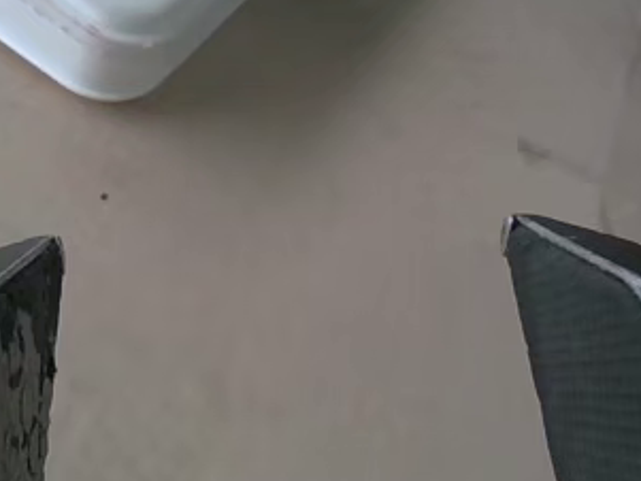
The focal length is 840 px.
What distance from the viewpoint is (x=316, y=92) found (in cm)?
23.1

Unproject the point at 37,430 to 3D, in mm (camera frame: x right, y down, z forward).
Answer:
(-30, 20, 87)

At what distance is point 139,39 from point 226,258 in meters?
0.054

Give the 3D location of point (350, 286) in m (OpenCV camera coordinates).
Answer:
(0.006, 0.010, 0.196)

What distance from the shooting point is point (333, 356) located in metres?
0.182

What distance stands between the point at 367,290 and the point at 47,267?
11.3cm

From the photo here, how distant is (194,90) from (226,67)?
1.4 cm

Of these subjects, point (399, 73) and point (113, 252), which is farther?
point (399, 73)

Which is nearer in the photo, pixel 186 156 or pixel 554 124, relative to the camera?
pixel 186 156

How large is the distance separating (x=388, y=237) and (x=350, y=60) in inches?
2.45

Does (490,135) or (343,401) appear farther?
(490,135)

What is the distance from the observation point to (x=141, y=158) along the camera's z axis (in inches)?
7.48

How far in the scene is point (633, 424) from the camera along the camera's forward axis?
7.8 cm

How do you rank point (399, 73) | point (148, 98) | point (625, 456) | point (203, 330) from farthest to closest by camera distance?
point (399, 73)
point (148, 98)
point (203, 330)
point (625, 456)

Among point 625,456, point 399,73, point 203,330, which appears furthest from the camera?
point 399,73

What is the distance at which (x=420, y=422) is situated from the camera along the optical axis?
0.182 metres

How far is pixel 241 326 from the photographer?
0.177m

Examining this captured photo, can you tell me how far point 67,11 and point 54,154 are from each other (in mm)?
32

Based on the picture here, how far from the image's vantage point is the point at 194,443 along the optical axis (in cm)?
15.7

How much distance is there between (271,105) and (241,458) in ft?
0.320

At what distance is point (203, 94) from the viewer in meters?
0.211

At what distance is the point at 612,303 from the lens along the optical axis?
79mm

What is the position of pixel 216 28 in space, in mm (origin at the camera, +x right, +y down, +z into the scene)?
(-28, -58, 226)
